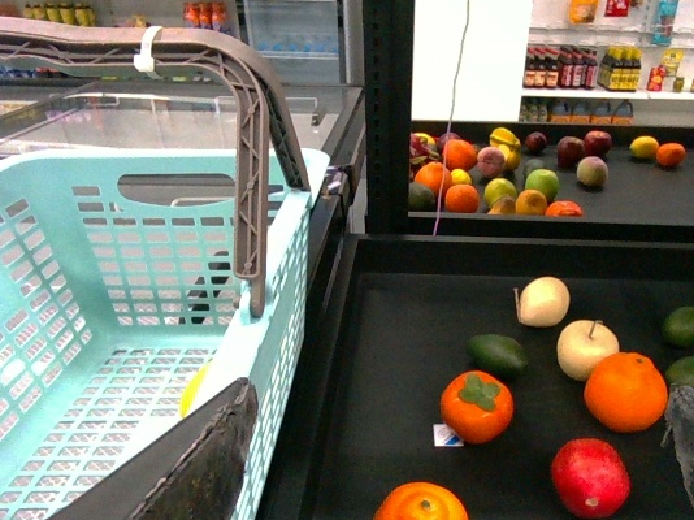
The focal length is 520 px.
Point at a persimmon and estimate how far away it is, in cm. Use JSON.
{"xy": [477, 407], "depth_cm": 59.5}
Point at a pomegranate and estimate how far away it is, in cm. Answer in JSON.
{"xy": [589, 477], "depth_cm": 51.4}
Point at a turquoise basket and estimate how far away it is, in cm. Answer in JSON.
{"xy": [104, 299], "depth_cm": 51.2}
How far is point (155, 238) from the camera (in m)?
0.484
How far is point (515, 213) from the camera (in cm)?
113.7
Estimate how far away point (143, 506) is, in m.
0.066
